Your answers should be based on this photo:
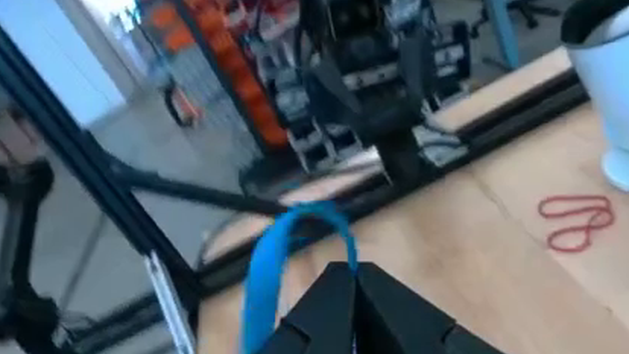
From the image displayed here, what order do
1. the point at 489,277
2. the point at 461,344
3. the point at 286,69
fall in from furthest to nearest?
the point at 286,69
the point at 489,277
the point at 461,344

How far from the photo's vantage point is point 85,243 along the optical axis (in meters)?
3.534

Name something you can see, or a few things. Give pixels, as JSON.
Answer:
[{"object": "blue rubber band", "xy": [280, 259]}]

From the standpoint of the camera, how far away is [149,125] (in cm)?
513.9

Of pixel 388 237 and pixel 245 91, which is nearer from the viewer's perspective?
pixel 388 237

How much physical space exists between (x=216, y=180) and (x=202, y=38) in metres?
1.015

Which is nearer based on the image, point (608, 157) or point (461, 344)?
point (461, 344)

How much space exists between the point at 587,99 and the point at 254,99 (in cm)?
207.9

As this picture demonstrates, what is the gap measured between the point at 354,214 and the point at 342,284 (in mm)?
604

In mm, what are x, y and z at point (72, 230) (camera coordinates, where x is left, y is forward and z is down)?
(1964, 3900, 430)

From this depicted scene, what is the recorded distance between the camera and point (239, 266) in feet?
2.334

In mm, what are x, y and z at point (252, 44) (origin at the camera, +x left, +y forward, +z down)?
(285, 2280, -606)

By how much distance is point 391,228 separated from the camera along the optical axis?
2.107 feet

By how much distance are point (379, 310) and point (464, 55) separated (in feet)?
1.651

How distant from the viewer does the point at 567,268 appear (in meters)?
0.469

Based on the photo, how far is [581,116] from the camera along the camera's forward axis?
653 millimetres

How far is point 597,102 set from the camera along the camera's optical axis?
48.5cm

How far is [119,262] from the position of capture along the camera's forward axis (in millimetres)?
3002
